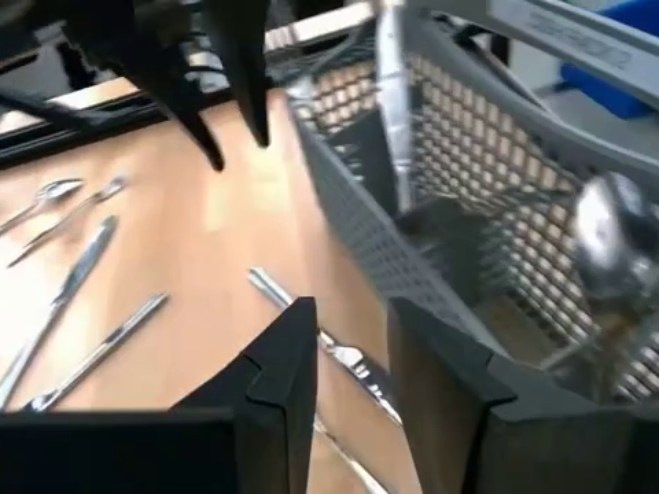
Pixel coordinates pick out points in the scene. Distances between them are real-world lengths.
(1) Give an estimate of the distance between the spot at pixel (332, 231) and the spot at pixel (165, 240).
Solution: roughly 177 mm
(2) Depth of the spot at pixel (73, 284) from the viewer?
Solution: roughly 436 mm
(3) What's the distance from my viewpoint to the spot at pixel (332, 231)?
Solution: roughly 415 mm
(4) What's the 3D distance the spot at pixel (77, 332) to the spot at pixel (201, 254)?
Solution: roughly 131 mm
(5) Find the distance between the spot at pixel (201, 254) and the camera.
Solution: roughly 431 mm
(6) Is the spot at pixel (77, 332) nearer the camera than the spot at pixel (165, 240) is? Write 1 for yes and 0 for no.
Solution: 1
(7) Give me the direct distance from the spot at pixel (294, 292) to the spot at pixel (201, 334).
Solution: roughly 85 mm
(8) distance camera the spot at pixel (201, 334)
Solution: roughly 369 mm
